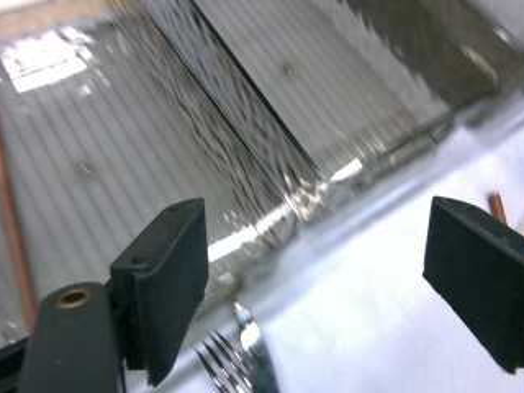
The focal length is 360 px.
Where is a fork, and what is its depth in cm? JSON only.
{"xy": [228, 372], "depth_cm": 20.1}
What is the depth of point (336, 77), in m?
0.313
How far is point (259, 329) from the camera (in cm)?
21.5
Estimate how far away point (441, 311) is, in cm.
23.8
